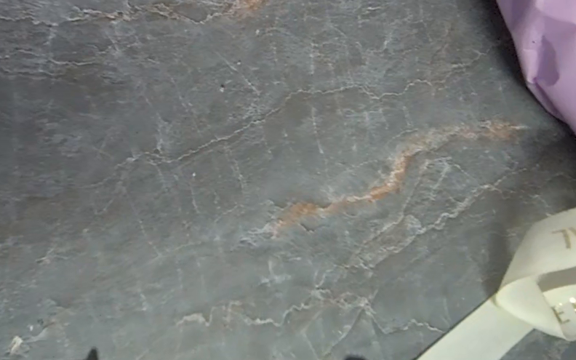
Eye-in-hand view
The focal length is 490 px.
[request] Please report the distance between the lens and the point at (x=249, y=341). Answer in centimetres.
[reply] 22.7
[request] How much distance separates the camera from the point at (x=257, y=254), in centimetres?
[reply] 23.1
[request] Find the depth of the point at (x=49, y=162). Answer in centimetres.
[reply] 18.8
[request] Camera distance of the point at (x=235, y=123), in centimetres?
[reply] 22.8
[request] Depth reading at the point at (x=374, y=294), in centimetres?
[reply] 26.0
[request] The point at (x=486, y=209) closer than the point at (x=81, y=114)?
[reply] no
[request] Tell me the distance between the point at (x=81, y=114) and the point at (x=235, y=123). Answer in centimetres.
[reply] 7.0
